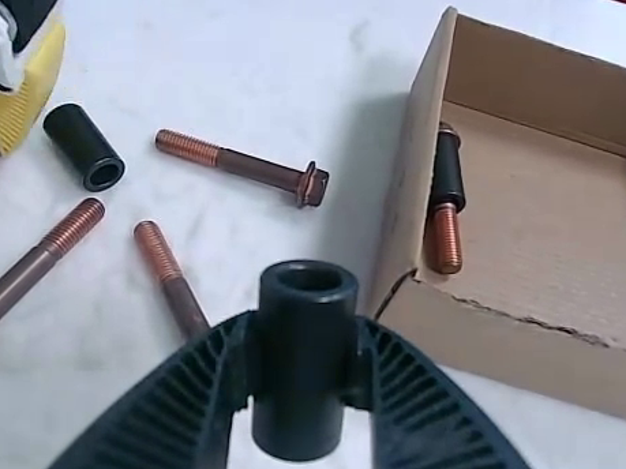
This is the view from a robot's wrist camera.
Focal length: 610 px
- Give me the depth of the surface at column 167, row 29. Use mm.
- The surface at column 167, row 29 sits about 312 mm away.
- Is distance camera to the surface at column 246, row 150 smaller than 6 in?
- no
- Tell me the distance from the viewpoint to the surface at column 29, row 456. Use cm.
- 18.8 cm or so.
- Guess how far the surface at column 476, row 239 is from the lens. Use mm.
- Its depth is about 271 mm.
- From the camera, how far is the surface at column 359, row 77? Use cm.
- It's roughly 32.1 cm from the lens.
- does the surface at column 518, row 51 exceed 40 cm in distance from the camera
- no
